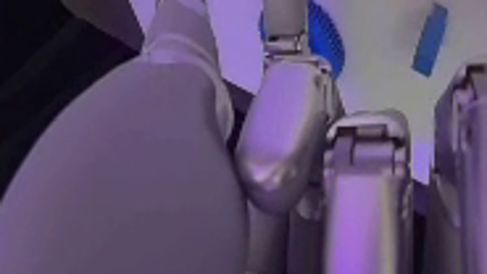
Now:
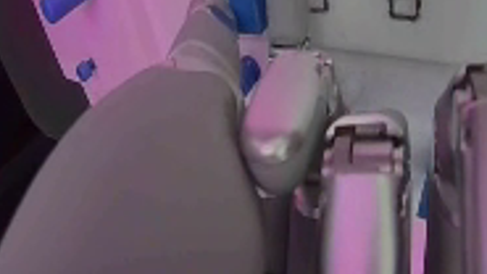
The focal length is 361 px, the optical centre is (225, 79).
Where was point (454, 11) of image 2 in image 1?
out of view
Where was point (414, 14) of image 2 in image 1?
out of view
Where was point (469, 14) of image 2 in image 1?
out of view
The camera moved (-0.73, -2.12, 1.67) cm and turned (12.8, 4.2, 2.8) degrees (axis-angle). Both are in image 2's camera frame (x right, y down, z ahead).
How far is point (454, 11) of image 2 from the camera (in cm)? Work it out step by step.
Match in image 1: out of view, so can't triangulate
Depth ≈ 11.3 cm
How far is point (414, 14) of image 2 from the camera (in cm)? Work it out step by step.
Match in image 1: out of view, so can't triangulate
Depth ≈ 12.2 cm
